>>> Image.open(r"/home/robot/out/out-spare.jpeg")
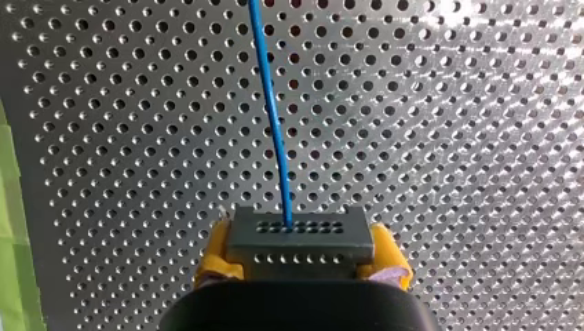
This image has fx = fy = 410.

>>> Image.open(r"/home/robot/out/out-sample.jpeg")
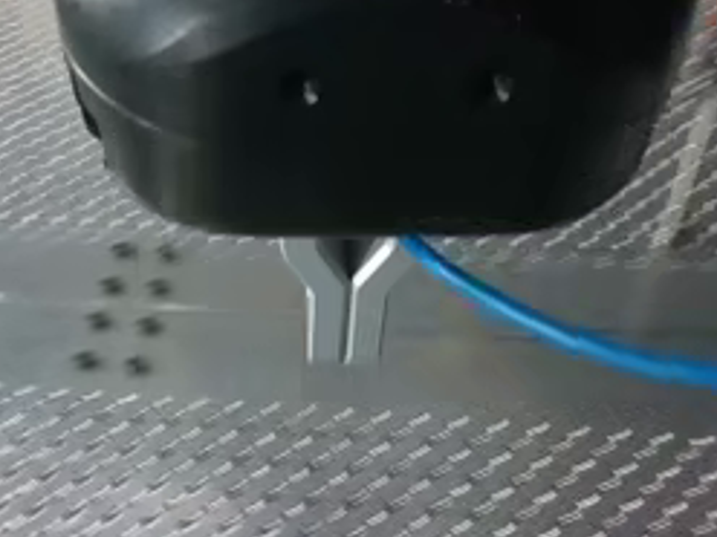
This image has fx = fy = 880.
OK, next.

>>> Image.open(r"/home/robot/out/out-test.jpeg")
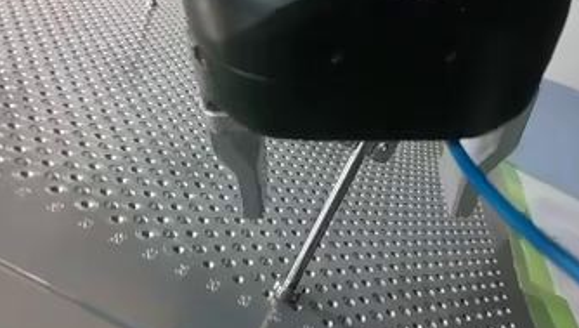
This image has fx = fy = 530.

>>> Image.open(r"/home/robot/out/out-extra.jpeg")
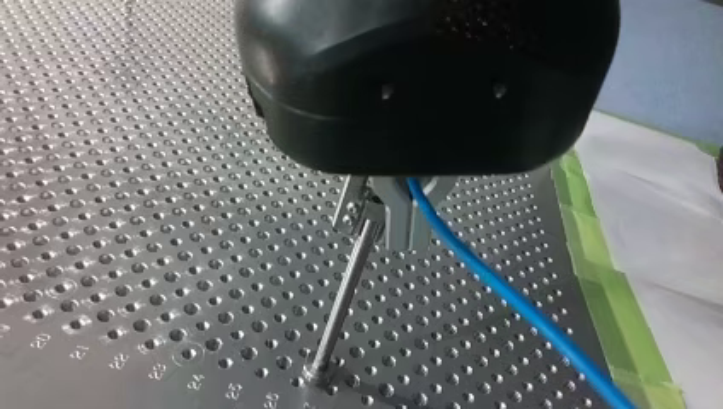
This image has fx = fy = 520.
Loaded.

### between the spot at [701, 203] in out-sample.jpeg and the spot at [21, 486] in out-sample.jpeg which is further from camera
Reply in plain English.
The spot at [701, 203] in out-sample.jpeg, by depth.

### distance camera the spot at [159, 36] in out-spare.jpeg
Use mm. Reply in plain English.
It's about 317 mm away.

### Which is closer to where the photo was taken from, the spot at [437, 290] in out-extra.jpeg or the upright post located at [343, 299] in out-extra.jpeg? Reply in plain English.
Closer: the upright post located at [343, 299] in out-extra.jpeg

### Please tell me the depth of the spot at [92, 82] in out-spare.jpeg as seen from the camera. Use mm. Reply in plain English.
332 mm, roughly.

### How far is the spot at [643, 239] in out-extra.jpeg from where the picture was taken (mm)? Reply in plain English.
523 mm or so.

